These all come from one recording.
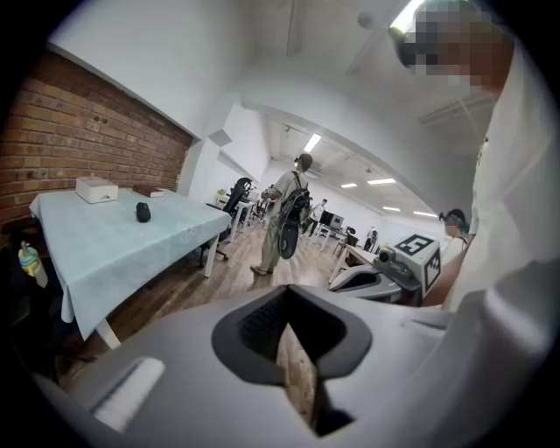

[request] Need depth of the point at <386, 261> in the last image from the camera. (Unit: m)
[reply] Estimated at 0.18 metres.
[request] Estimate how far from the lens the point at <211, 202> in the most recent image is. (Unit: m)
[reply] Depth: 2.41 metres.
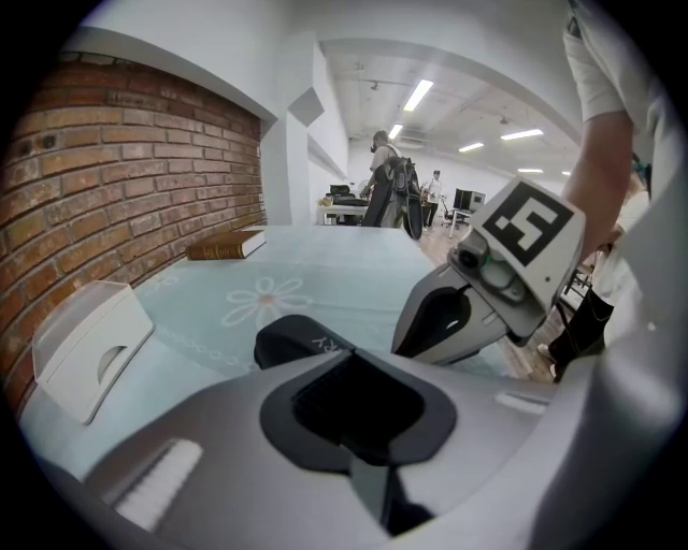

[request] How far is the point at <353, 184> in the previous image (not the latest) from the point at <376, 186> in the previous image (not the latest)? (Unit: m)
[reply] Straight line: 0.93 metres.
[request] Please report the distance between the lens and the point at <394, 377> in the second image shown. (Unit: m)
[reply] Somewhere near 0.07 metres.
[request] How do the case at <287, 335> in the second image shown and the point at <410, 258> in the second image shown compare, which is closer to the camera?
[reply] The case at <287, 335> in the second image shown, by the look of it.
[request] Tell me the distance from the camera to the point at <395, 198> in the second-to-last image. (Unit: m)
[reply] It's 4.26 metres away.
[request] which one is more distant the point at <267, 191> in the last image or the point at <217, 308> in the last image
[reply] I'd go with the point at <267, 191> in the last image.
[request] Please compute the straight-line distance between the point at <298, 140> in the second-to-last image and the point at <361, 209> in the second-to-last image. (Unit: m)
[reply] approx 3.68 metres
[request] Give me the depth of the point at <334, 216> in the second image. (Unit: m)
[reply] About 2.00 metres from the camera.
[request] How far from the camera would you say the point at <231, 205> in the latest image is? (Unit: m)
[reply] Looks like 0.74 metres.
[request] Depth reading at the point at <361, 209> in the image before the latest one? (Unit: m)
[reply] Roughly 5.00 metres from the viewpoint.
